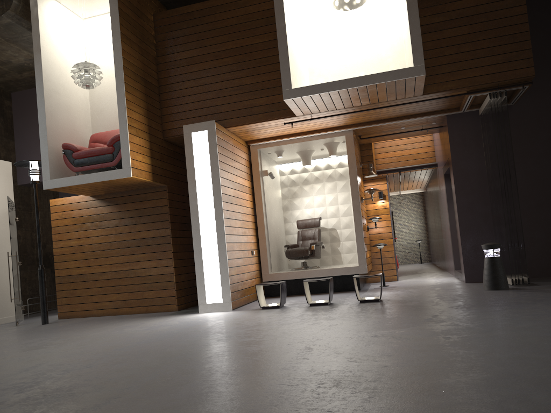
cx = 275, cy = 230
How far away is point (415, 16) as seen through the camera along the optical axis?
6529 millimetres

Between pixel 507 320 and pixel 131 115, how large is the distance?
19.7 feet

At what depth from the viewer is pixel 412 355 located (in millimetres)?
3487

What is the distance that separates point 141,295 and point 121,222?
1.37m

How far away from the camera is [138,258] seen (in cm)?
854

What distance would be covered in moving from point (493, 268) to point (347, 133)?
11.7ft

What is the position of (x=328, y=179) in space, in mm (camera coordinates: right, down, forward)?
(1187, -1130, 10672)

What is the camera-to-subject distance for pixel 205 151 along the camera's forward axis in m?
7.74

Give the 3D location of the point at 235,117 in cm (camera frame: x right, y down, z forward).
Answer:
(-69, -193, 814)

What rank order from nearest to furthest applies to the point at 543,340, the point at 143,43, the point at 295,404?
the point at 295,404, the point at 543,340, the point at 143,43

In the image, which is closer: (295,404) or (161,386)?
(295,404)

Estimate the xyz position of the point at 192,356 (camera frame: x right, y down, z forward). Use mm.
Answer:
(-732, 1117, 4224)

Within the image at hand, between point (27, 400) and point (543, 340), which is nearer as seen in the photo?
point (27, 400)

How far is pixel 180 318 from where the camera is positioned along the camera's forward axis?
7.27 m

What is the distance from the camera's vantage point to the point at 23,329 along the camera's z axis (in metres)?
7.80

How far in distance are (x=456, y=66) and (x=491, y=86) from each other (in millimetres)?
611

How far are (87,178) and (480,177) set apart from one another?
6670 millimetres

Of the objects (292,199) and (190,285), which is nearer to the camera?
(190,285)

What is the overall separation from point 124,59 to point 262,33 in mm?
2329

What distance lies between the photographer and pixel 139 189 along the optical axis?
8525mm

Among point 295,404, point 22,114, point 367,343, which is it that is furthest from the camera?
point 22,114

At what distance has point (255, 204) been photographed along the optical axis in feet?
31.0

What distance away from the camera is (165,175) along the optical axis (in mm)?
8428
